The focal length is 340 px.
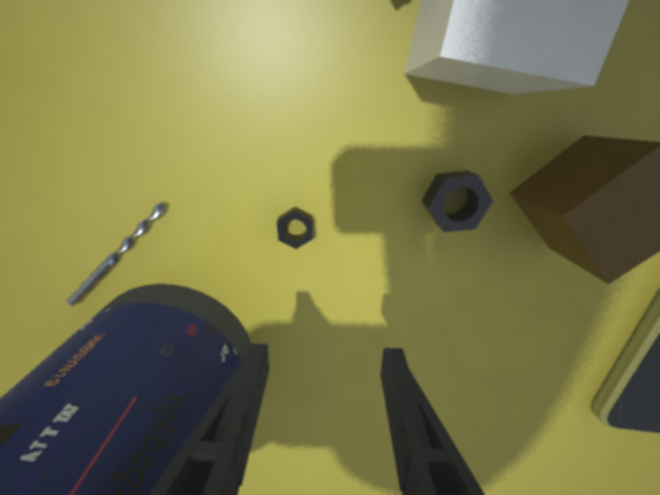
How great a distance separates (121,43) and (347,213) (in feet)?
0.298

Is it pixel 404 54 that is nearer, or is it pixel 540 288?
pixel 404 54

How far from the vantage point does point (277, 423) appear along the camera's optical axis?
167mm

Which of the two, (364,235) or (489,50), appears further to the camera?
(364,235)

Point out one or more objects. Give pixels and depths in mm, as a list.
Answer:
- block [598, 204]: 96 mm
- nut [291, 237]: 127 mm

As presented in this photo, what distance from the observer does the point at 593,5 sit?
0.072 meters

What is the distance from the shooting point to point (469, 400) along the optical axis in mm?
163

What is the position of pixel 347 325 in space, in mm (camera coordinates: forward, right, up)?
(146, 8, -34)

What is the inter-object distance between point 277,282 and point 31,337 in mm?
111

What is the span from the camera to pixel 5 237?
5.09 inches

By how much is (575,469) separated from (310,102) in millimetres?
230

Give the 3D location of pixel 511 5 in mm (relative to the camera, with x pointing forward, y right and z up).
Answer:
(72, 39, 52)

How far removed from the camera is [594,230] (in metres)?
0.099

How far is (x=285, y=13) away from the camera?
0.339 feet

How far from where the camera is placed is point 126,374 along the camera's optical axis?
0.305ft

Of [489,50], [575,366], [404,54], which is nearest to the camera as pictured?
[489,50]

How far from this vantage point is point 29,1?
102mm

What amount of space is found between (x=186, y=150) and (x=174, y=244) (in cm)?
3.7
